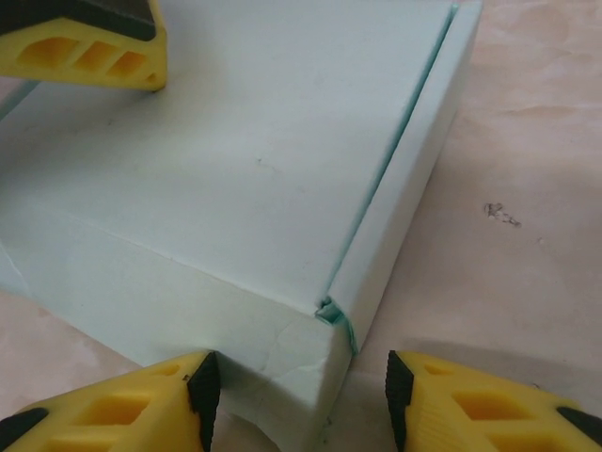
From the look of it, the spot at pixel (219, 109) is 10.8 cm from the camera.
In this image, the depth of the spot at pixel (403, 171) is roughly 8.6 cm.
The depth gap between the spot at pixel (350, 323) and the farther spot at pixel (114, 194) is 2.2 cm.
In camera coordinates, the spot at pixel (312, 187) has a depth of 8.7 cm.
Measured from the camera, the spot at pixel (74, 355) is 12.4 cm away.
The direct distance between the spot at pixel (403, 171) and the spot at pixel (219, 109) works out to 5.7 cm.
